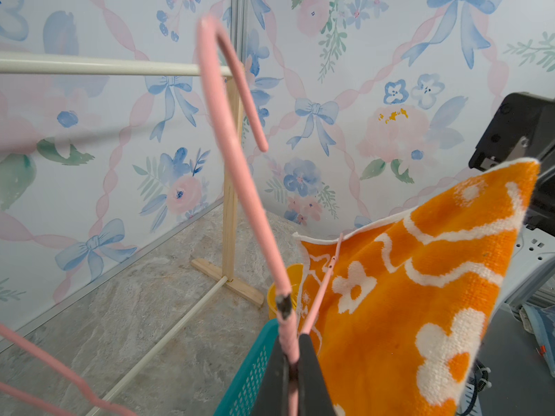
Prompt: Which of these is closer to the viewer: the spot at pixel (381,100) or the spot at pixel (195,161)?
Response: In this photo, of the spot at pixel (381,100) and the spot at pixel (195,161), the one closer to the camera is the spot at pixel (381,100).

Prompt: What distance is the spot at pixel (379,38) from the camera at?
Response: The spot at pixel (379,38) is at a depth of 57.4 cm.

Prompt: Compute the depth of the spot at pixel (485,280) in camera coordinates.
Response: Along the camera's viewing axis, the spot at pixel (485,280) is 8.8 cm out.

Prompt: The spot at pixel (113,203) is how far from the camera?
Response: The distance from the camera to the spot at pixel (113,203) is 56.7 cm.

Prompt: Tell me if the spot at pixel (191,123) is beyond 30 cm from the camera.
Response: Yes

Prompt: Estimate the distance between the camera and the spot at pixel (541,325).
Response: The camera is separated from the spot at pixel (541,325) by 56.0 cm.

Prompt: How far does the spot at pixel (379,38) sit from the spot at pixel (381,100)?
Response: Straight-line distance, the spot at pixel (381,100) to the spot at pixel (379,38): 13.6 cm.

